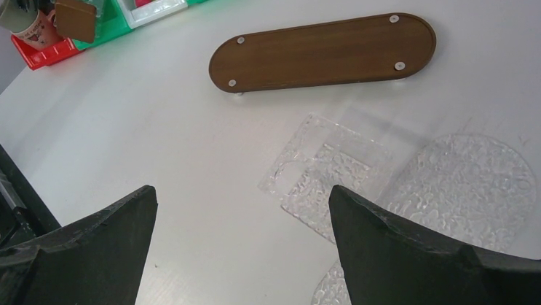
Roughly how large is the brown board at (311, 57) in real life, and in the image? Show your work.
True size ~ 30.3 cm
Edges: (210, 72), (435, 40)
Apparent size = sqrt((435 - 210)**2 + (72 - 40)**2) = 227 px
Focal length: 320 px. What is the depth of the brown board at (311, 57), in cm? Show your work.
Depth = focal length * true size / apparent size = 320 * 30.3 / 227 = 42.7 cm
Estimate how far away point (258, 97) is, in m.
0.47
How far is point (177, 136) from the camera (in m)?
0.49
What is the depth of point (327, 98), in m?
0.43
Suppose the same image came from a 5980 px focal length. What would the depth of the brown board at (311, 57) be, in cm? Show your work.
Depth = focal length * true size / apparent size = 5980 * 30.3 / 227 = 798.2 cm
